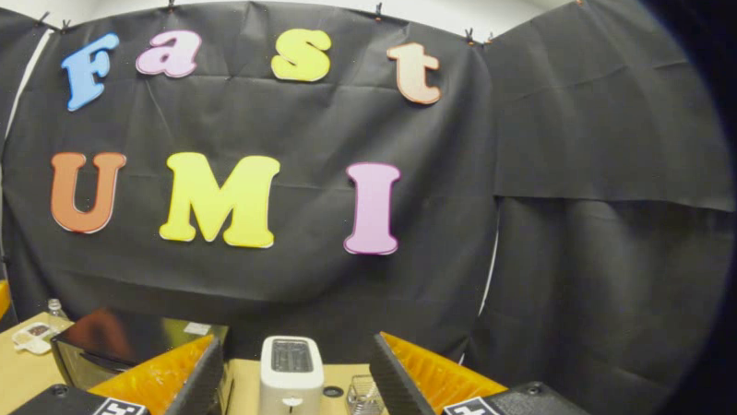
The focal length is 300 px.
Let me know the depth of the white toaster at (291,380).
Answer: 16 inches
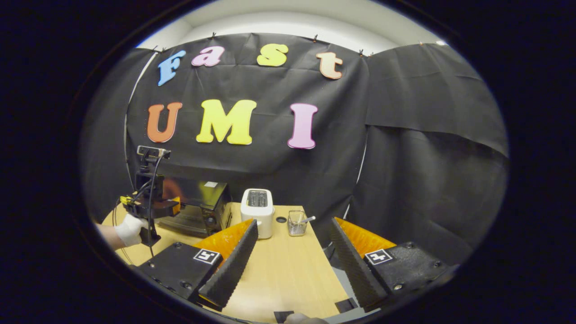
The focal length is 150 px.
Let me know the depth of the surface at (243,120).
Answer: 30 inches
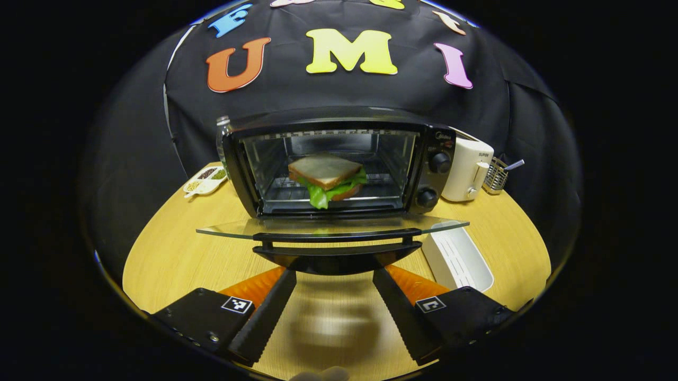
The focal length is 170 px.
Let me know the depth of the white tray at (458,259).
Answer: 7 inches
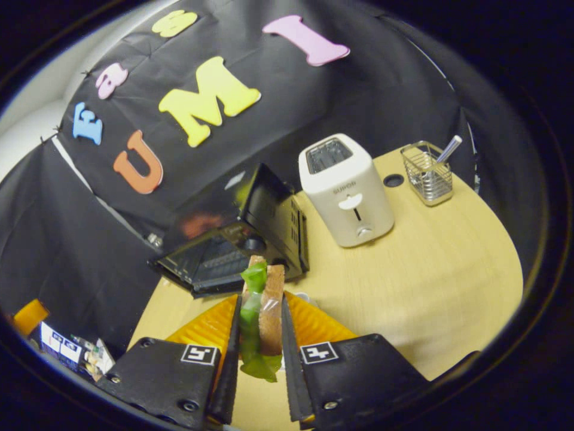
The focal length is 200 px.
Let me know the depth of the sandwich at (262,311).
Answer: 4 inches
